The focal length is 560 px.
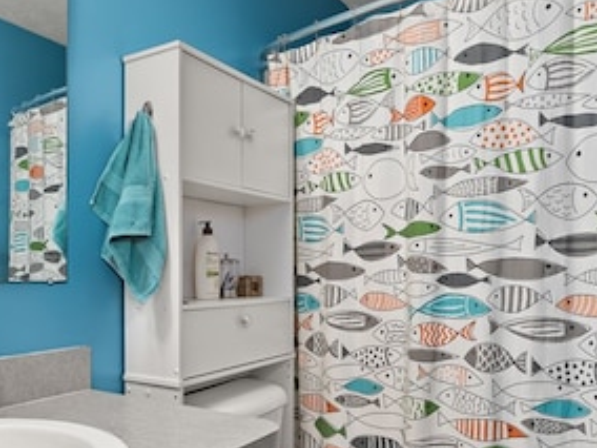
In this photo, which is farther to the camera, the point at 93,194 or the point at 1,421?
the point at 93,194

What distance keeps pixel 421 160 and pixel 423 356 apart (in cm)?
59

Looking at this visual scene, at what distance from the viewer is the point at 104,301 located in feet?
4.50

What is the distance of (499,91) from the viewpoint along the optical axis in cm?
171

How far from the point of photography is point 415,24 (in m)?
1.83

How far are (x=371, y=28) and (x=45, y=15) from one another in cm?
104

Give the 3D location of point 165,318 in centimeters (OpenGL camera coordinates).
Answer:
(-34, -24, -137)

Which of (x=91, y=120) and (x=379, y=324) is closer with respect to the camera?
(x=91, y=120)

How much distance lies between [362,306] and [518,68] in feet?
2.67

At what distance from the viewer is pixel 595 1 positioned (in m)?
1.63

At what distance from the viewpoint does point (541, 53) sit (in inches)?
65.9

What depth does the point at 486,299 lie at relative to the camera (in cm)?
166

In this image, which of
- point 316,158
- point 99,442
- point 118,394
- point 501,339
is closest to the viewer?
point 99,442

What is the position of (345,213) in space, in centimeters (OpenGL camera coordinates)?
(14, 3, -189)

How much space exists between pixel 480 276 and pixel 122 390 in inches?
41.2

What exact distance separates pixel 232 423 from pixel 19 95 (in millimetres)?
832

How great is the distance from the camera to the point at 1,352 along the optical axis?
1.11m

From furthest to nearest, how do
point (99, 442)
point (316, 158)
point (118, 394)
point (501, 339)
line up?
point (316, 158)
point (501, 339)
point (118, 394)
point (99, 442)

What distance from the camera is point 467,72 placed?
5.74 ft

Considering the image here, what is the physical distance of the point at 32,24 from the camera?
123 centimetres

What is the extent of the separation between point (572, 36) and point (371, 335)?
3.27ft

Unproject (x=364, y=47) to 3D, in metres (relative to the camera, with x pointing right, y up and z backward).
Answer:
(0.20, 0.56, -1.90)

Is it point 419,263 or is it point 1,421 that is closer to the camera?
point 1,421
